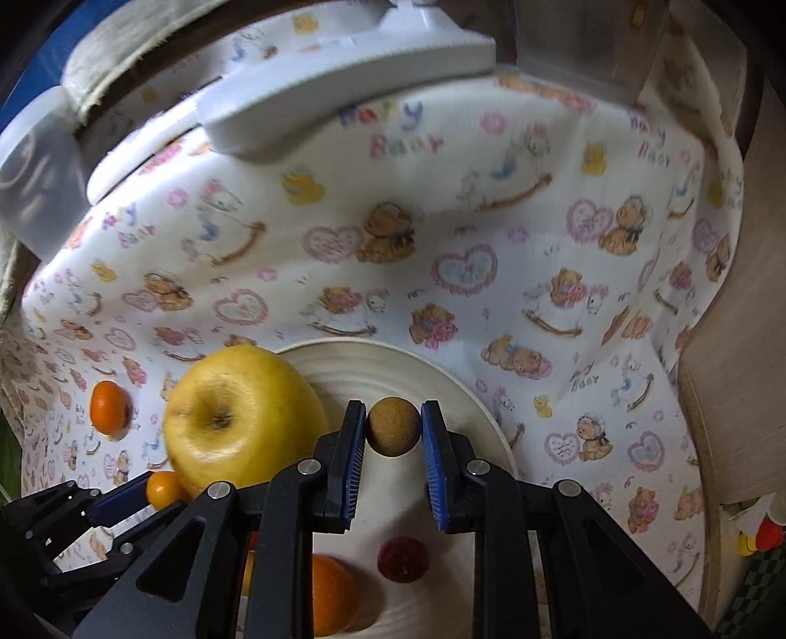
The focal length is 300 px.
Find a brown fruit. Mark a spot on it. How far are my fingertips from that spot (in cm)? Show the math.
Where the fingertips would meet: at (395, 414), depth: about 12.9 cm
Brown fruit: at (394, 426), depth: about 11.2 cm
Ahead = object depth - fingertip depth = 11.2 - 12.9 = -1.7 cm
Right of the fingertips: about -0.1 cm
Down from the fingertips: about 0.0 cm
Distance = sqrt(ahead^2 + right^2 + down^2) = sqrt((-1.7)^2 + (-0.1)^2 + 0.0^2) = 1.7 cm
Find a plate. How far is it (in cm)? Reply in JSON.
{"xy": [459, 410], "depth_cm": 15.3}
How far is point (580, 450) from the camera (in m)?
0.166
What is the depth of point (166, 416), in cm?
10.5
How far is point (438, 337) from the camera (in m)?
0.193
